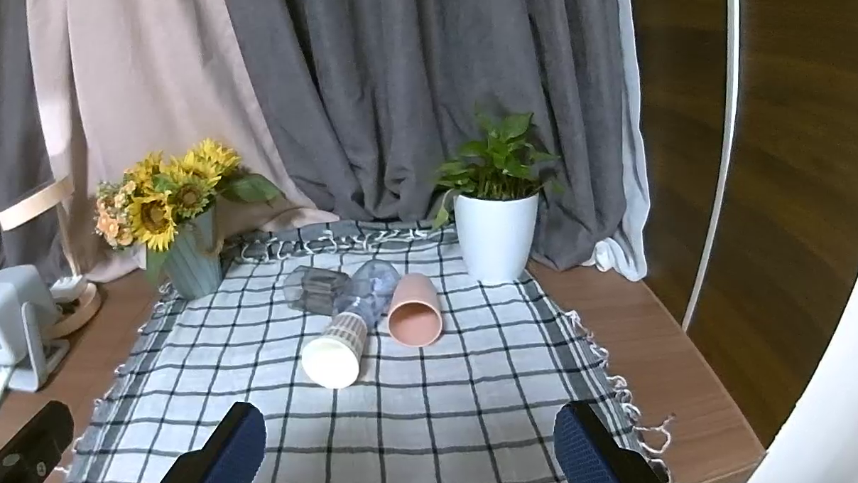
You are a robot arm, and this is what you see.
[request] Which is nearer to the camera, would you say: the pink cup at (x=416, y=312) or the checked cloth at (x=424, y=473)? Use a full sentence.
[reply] In the depth comparison of the pink cup at (x=416, y=312) and the checked cloth at (x=424, y=473), the closer one is the checked cloth.
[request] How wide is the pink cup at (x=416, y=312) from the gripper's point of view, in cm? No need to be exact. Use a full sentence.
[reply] The pink cup at (x=416, y=312) has a width of 7 centimeters.
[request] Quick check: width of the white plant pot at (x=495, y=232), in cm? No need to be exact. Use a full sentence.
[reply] The white plant pot at (x=495, y=232) is approximately 12 centimeters in width.
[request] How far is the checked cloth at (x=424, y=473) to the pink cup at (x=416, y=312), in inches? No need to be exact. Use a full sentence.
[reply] A string stretched from the checked cloth at (x=424, y=473) to the pink cup at (x=416, y=312) would measure 10 inches.
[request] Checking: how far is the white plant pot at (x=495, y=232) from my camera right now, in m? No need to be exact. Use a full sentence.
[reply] The depth of the white plant pot at (x=495, y=232) is 0.67 meters.
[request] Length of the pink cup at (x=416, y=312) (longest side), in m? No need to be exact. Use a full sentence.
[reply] The actual length of the pink cup at (x=416, y=312) is close to 0.11 meters.
